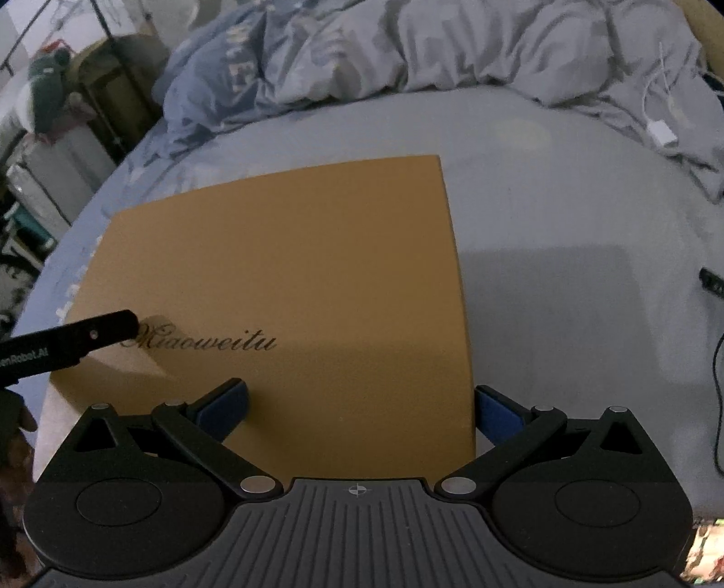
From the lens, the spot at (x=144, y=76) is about 42 inches away.
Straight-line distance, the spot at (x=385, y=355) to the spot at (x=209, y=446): 3 inches.
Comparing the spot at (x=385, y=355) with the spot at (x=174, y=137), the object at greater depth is the spot at (x=174, y=137).
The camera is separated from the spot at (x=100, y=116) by 38 inches.
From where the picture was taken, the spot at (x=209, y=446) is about 3 inches away.
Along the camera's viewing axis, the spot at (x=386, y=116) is 23 inches out.
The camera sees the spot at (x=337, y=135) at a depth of 23 inches.
